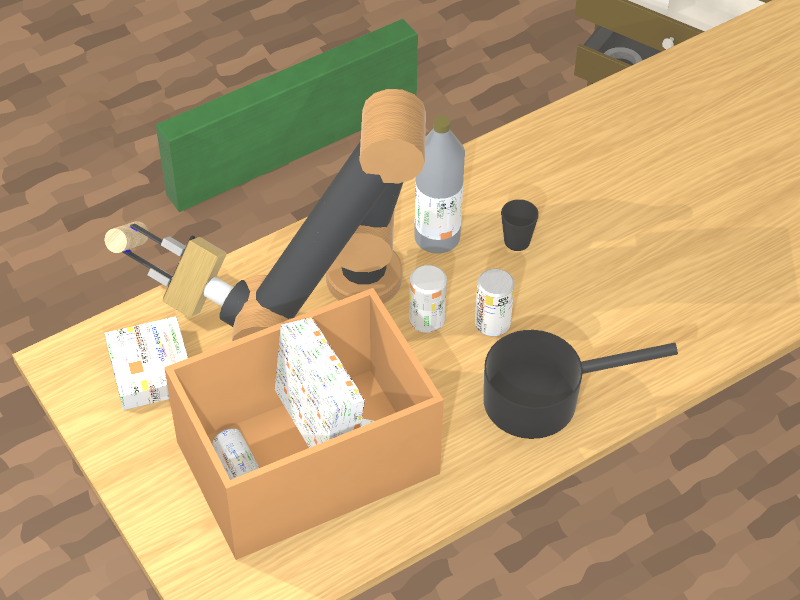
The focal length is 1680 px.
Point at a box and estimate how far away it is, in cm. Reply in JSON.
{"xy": [144, 360], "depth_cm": 297.1}
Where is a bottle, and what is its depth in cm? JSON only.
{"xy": [440, 190], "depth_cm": 304.9}
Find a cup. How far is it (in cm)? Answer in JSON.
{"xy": [518, 223], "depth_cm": 320.5}
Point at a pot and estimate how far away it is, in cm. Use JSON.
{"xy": [543, 380], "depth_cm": 299.9}
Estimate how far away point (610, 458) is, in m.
3.90
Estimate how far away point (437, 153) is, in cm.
299.4
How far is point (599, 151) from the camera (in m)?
3.36
